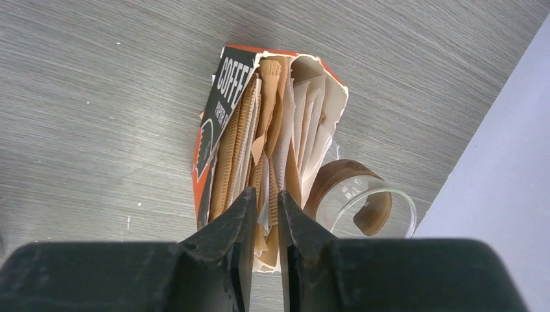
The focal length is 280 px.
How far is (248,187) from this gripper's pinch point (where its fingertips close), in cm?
1.2

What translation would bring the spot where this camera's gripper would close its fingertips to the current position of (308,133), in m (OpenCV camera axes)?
(0.025, -0.033, 0.016)

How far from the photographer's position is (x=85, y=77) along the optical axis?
0.234m

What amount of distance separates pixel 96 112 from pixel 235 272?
0.239 m

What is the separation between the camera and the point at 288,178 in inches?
6.24

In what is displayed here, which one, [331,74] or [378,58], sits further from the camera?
[378,58]

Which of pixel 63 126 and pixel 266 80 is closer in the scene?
pixel 266 80

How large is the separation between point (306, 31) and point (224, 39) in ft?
0.260

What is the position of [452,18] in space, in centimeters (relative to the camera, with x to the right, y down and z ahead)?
(19.8, -15.4, 30.4)

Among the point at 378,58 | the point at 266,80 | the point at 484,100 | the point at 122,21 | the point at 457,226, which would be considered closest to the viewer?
the point at 266,80

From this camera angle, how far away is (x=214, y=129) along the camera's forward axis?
20.3 centimetres

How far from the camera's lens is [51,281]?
0.102 feet

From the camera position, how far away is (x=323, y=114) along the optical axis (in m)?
0.167

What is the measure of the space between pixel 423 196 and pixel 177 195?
0.330m

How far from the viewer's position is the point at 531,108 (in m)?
0.342

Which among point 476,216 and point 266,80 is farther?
point 476,216

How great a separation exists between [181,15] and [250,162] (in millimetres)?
161

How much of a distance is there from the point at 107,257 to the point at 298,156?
5.28 inches

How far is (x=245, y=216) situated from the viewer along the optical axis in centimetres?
10.1

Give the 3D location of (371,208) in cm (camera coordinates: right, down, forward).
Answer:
(9.1, 4.5, 25.6)

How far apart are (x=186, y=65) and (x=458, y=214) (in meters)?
0.400

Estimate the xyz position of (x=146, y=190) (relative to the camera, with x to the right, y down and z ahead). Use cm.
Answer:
(-12.7, 3.2, 28.5)

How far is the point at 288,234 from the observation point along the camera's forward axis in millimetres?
85

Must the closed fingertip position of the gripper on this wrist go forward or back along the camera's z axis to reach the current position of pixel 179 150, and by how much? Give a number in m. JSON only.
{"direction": "forward", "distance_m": 0.130}

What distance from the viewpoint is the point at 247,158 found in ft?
0.502

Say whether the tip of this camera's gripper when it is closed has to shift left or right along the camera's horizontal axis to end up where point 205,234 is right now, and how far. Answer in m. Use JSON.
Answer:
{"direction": "left", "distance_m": 0.017}

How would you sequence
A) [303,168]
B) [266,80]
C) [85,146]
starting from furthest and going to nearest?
[85,146] → [303,168] → [266,80]
